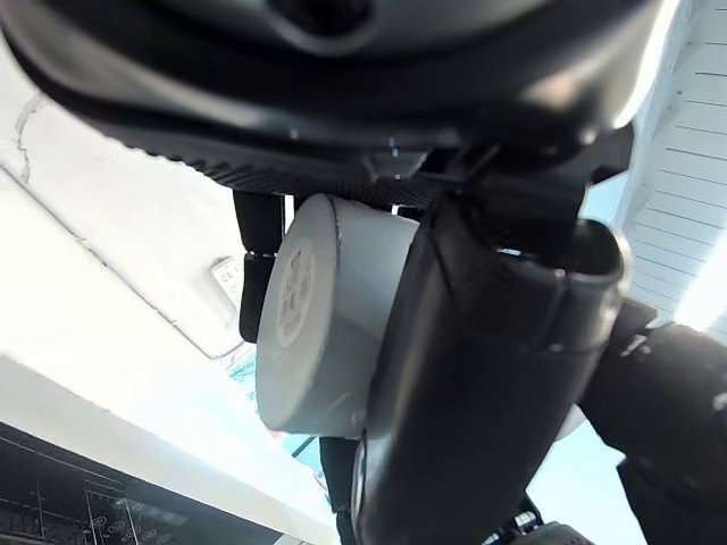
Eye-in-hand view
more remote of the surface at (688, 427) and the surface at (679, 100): The surface at (679, 100)
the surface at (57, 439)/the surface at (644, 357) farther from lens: The surface at (57, 439)
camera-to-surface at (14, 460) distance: 260 mm
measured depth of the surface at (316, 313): 89 mm
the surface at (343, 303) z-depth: 84 mm
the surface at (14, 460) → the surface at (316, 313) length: 340 mm
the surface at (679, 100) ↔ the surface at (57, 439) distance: 1814 mm
